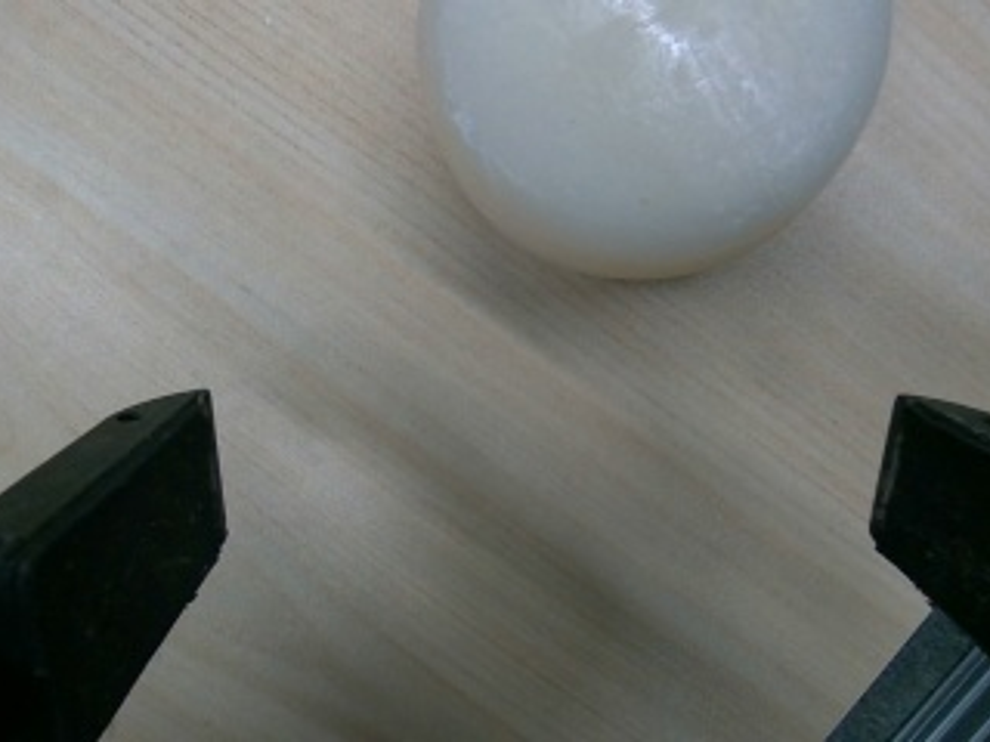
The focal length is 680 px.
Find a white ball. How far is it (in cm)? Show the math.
Pixel: (651, 122)
Edge pixels: (437, 139), (855, 139)
Size in the image = 855 - 437 = 418 px
Real size: about 5.6 cm
Depth = focal length * real size / size in the image = 680 * 5.6 / 418 = 9.1 cm
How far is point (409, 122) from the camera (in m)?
0.124
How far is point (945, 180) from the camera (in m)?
0.124
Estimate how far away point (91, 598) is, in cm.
6.3
